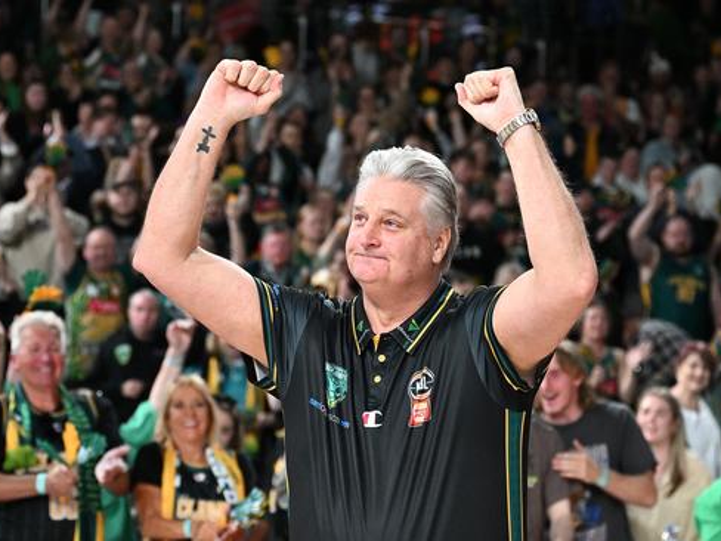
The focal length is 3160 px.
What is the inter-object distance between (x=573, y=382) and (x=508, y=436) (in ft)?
24.6

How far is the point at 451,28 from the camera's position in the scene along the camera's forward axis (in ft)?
108

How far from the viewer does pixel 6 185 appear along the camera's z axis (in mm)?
21834

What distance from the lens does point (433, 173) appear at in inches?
262

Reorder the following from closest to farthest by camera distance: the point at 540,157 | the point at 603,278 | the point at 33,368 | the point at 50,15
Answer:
the point at 540,157, the point at 33,368, the point at 603,278, the point at 50,15

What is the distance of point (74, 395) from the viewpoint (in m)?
13.6

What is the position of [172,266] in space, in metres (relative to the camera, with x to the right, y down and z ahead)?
(-0.40, -0.01, 6.64)

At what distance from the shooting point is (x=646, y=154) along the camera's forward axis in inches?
1129

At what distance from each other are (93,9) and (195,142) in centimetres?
2205

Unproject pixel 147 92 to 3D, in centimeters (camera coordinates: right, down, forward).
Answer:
(-173, -144, 2562)

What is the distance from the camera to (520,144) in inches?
241

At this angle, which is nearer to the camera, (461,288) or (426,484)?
(426,484)

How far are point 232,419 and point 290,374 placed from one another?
8693 mm

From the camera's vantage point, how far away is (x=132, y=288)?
62.5ft

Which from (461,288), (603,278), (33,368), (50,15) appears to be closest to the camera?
(33,368)

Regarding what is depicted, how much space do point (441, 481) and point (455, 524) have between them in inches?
3.6

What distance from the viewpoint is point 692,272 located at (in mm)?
22776

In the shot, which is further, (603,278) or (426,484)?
(603,278)

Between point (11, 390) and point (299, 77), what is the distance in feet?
50.2

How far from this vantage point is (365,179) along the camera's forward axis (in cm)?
670

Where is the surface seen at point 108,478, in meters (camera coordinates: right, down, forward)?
(-1.05, 0.87, 13.17)

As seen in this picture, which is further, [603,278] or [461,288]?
[603,278]

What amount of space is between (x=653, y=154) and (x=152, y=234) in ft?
73.0
